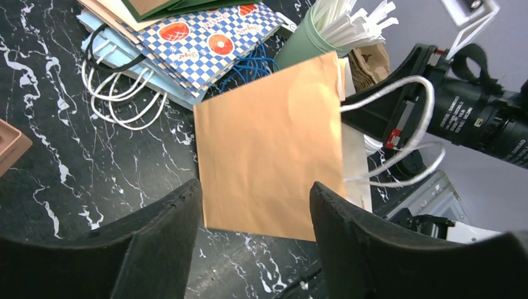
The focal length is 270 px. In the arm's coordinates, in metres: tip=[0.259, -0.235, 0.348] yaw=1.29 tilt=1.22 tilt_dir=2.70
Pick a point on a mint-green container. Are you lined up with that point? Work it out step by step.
Mint-green container: pixel (307, 45)
Going straight down, the gripper lands at: (175, 219)
Gap right in the picture ≈ 0.188 m
Gap up in the picture ≈ 0.310 m
Picture right, in the arm's axes = (cos(yaw), sin(yaw)) = (cos(1.29), sin(1.29)) = (0.277, 0.961)
Picture up, in the arm's axes = (-sin(yaw), cos(yaw)) = (-0.961, 0.277)
Move = gap right × picture right + gap up × picture up = 0.188 × (0.277, 0.961) + 0.310 × (-0.961, 0.277) = (-0.246, 0.267) m
Target = tip + move = (0.259, -0.235) + (-0.246, 0.267) = (0.013, 0.032) m
Distance to move = √((-0.246)² + 0.267²) = 0.363 m
Lined up (within 0.02 m)? 0.363 ≥ 0.02, so no
